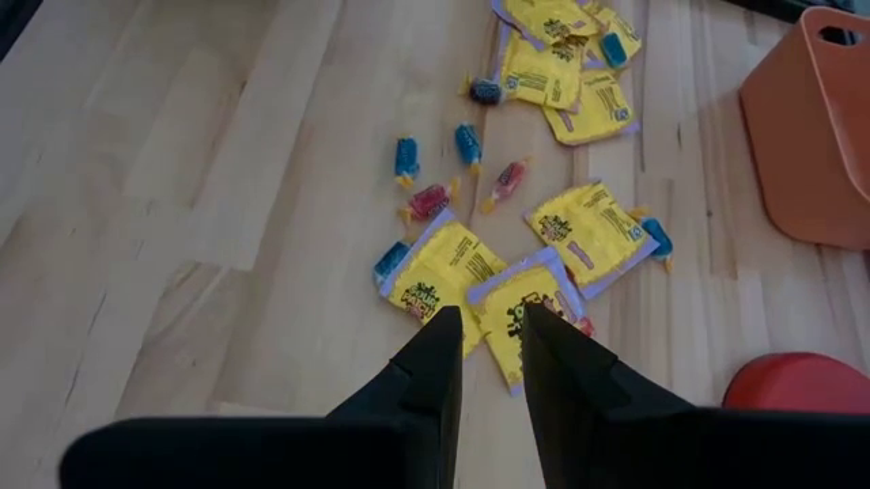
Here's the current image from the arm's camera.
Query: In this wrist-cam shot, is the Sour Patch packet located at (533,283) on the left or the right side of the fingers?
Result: The answer is right.
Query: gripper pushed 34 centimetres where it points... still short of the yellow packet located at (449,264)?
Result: nope
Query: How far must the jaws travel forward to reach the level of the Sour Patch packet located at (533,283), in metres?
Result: The Sour Patch packet located at (533,283): 0.182 metres.
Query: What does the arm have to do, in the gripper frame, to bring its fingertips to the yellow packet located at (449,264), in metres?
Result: The fingertips will meet the yellow packet located at (449,264) after a gripper-frame move of 0.004 metres to the left, 0.060 metres down and 0.181 metres forward.
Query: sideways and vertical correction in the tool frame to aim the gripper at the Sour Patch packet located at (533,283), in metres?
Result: Shift 0.055 metres to the right and 0.075 metres down.
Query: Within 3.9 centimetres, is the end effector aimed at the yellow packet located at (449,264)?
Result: nope
